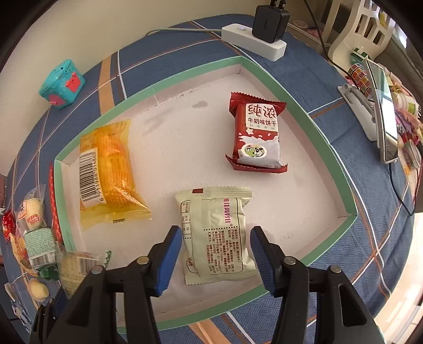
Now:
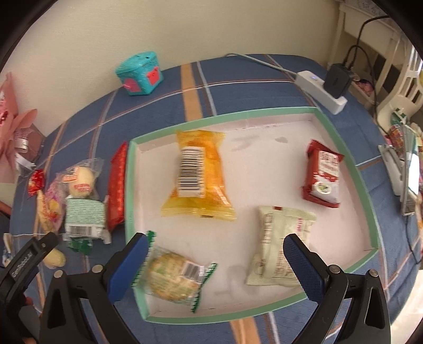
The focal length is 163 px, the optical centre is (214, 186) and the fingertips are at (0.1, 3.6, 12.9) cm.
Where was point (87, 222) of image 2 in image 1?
[43, 251]
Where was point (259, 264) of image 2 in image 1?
[189, 263]
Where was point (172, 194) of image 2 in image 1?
[81, 207]
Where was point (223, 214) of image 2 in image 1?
[134, 213]
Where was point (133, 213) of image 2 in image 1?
[71, 231]
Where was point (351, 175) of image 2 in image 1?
[302, 126]
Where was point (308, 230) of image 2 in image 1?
[243, 211]
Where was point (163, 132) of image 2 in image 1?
[76, 141]
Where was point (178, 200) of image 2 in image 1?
[87, 211]
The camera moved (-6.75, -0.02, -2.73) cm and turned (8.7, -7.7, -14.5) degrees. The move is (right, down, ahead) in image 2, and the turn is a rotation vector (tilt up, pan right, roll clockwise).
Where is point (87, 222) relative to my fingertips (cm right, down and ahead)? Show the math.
Match in image 1: (43, 251)
Lens distortion: too large to triangulate
Depth by eye ≈ 15.5 cm
Right of the camera ≈ -15.9 cm
Down from the camera ≈ 4.6 cm
Offset = (right, down, depth) - fingertips = (-15.9, 4.6, 15.5) - (0.1, 3.6, 12.9) = (-16.0, 1.0, 2.6) cm
Between the fingers? no
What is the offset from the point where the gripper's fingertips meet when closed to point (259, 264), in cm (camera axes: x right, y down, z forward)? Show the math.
Match in image 1: (189, 263)
Lens distortion: too large to triangulate
Depth by eye ≈ 14.5 cm
Right of the camera ≈ 4.5 cm
Down from the camera ≈ 7.8 cm
Offset = (right, down, depth) - fingertips = (4.5, 7.8, 14.5) - (0.1, 3.6, 12.9) = (4.4, 4.2, 1.6) cm
Between the fingers? no
